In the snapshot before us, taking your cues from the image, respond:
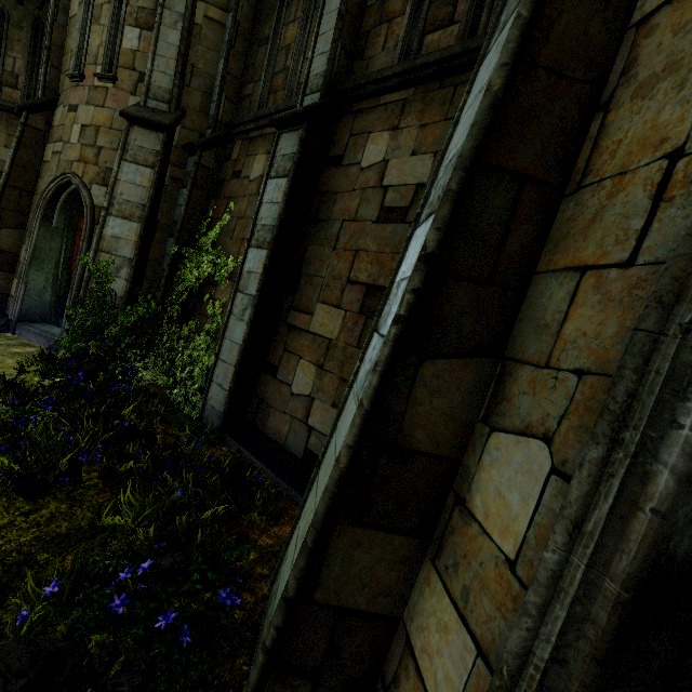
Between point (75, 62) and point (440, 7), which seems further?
point (75, 62)

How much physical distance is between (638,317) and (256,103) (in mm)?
8510

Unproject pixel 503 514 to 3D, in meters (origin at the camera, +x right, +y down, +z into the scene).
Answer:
(0.74, 0.79, 1.62)

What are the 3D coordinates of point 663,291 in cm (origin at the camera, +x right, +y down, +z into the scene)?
(103, -18, 113)

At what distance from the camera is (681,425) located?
1.03 meters

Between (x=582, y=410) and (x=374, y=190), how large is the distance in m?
4.27

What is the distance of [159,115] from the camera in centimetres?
730

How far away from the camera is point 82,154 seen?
797cm

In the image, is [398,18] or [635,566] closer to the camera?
[635,566]

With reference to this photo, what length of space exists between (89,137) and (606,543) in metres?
11.0

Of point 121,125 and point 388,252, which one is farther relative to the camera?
point 121,125

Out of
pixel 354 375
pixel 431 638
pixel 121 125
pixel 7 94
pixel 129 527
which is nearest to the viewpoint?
pixel 431 638

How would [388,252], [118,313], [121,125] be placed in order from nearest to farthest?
[388,252] < [118,313] < [121,125]

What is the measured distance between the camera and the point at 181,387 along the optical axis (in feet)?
21.6

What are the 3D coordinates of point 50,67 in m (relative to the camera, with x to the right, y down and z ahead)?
(-7.28, -6.86, 8.52)

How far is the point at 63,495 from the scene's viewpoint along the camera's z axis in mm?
3426

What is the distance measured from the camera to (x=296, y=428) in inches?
199

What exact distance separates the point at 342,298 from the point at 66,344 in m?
6.04

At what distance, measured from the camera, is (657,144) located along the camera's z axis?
143cm

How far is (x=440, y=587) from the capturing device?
6.21 feet

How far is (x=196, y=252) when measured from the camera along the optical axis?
747 centimetres

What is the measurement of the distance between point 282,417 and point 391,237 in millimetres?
3055

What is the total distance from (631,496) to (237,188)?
802 cm
